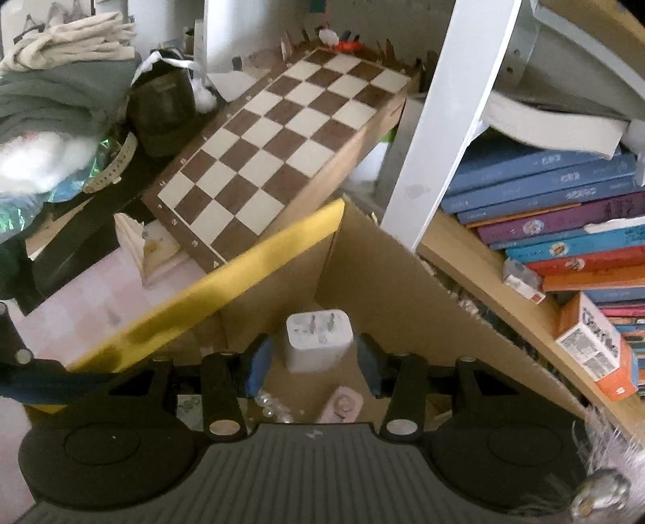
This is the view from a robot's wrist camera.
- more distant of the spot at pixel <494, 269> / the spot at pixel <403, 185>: the spot at pixel <494, 269>
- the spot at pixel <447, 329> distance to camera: 17.0 cm
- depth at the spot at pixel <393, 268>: 18.1 cm
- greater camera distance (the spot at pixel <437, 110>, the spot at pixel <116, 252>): the spot at pixel <116, 252>
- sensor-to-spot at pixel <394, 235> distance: 27.7 cm
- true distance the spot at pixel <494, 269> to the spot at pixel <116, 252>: 40.5 cm
